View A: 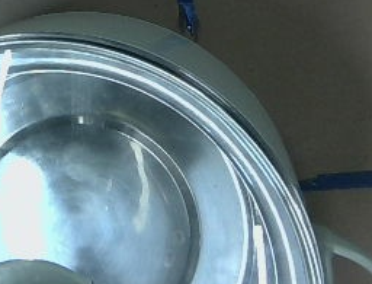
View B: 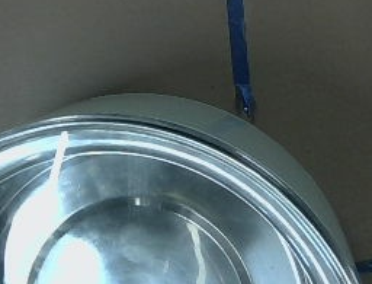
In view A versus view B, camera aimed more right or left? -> Right.
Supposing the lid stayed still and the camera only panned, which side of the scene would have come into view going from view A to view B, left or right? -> Left.
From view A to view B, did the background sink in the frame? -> Yes.
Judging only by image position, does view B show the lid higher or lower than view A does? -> Lower.
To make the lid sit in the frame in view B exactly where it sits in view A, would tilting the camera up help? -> No.
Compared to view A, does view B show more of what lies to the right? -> No.
